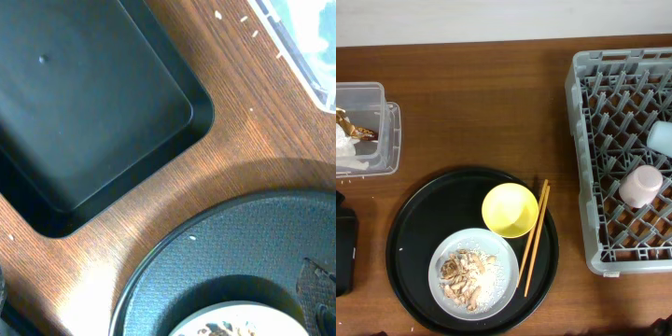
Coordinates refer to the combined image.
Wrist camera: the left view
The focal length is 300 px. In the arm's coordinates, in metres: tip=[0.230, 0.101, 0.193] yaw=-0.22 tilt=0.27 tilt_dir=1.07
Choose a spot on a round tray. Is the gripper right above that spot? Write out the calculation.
Round tray: at (274, 244)
Where the gripper would land: (137, 162)
Error right in the image ~ 0.148 m
Error up in the image ~ -0.091 m
Image right, in the arm's axes = (cos(yaw), sin(yaw)) = (cos(-0.22), sin(-0.22)) = (0.976, -0.218)
Image up, in the arm's axes = (-sin(yaw), cos(yaw)) = (0.218, 0.976)
Move = error right * image right + error up * image up = 0.148 * (0.976, -0.218) + (-0.091) * (0.218, 0.976) = (0.125, -0.121) m
Target = tip + move = (0.230, 0.101) + (0.125, -0.121) = (0.355, -0.020) m
Length of the move = sqrt(0.125**2 + (-0.121)**2) = 0.174 m
Lined up (within 0.02 m)? 0.174 >= 0.02, so no
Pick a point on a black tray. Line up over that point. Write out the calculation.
Black tray: at (70, 104)
Where the gripper would land: (137, 162)
Error right in the image ~ -0.063 m
Error up in the image ~ 0.056 m
Image right, in the arm's axes = (cos(yaw), sin(yaw)) = (cos(-0.22), sin(-0.22)) = (0.976, -0.218)
Image up, in the arm's axes = (-sin(yaw), cos(yaw)) = (0.218, 0.976)
Move = error right * image right + error up * image up = -0.063 * (0.976, -0.218) + 0.056 * (0.218, 0.976) = (-0.049, 0.068) m
Target = tip + move = (0.230, 0.101) + (-0.049, 0.068) = (0.181, 0.169) m
Length of the move = sqrt((-0.049)**2 + 0.068**2) = 0.084 m
Lined up before moving (within 0.02 m)? 0.084 >= 0.02, so no
